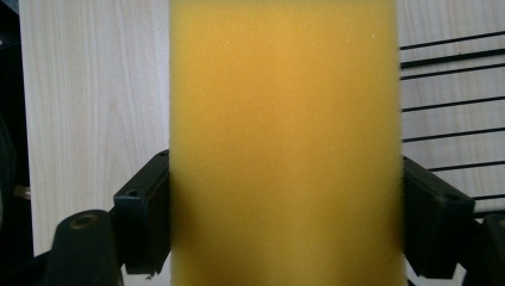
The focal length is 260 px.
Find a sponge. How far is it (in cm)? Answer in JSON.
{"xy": [284, 143], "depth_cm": 6.7}
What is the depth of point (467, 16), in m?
0.179
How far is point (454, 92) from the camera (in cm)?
17.7
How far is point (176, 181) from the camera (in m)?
0.076
